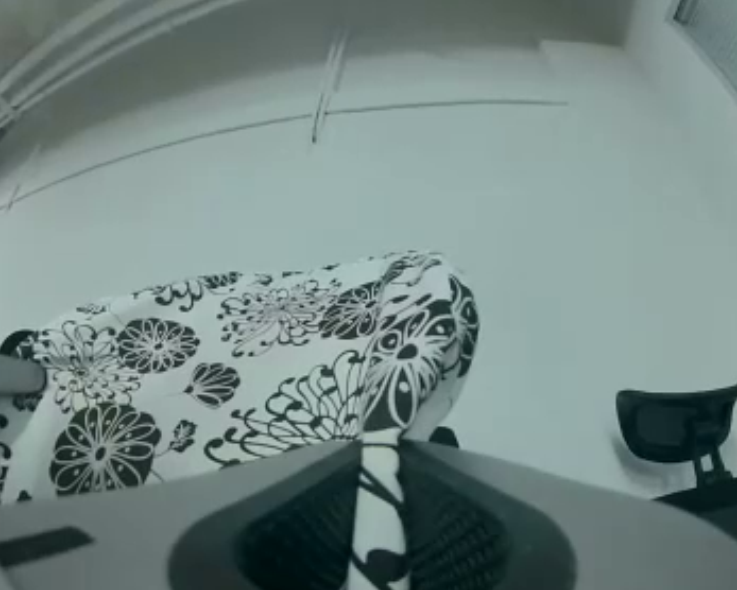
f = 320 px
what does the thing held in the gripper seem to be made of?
some kind of fabric
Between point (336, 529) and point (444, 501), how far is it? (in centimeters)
3cm
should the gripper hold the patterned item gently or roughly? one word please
gently
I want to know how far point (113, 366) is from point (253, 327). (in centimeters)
12cm
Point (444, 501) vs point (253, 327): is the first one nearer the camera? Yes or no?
yes
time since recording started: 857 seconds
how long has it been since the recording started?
857 seconds
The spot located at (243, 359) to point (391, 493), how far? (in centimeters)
16cm
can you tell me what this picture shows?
a gripper is holding a white cloth with a black flower print in a pale room, with a dark chair off to the right.
